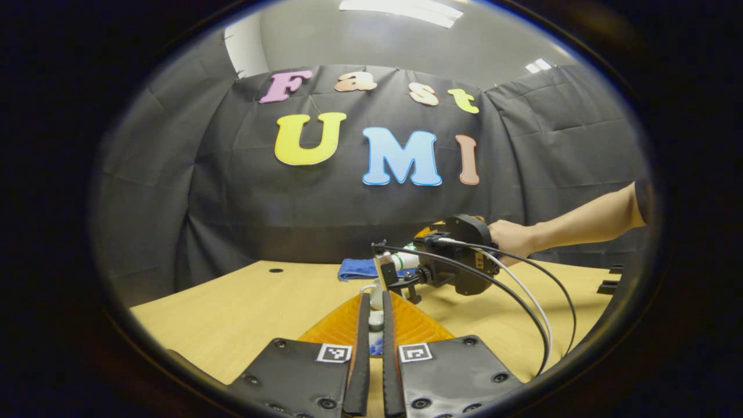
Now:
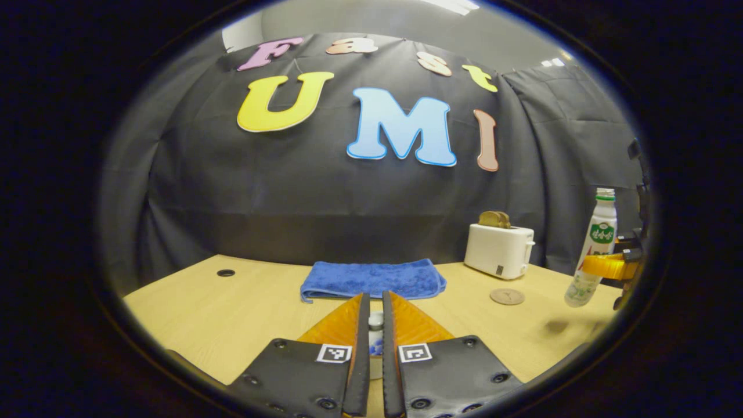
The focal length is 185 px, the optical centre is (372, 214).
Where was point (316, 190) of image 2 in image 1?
[342, 208]
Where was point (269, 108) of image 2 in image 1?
[300, 145]
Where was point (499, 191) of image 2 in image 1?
[481, 199]
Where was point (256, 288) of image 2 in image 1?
[304, 277]
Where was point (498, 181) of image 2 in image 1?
[481, 191]
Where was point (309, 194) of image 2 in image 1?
[338, 211]
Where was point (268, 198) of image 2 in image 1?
[307, 215]
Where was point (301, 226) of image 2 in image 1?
[333, 233]
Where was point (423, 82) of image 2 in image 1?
[415, 115]
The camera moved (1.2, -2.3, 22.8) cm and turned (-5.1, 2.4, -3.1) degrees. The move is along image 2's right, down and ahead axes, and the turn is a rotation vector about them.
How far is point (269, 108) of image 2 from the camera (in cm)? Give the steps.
Match in image 1: (300, 145)
Lens distortion: too large to triangulate
Estimated depth ≈ 46.2 cm
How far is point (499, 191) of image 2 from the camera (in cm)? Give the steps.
Match in image 1: (481, 199)
Lens distortion: too large to triangulate
Estimated depth ≈ 61.0 cm
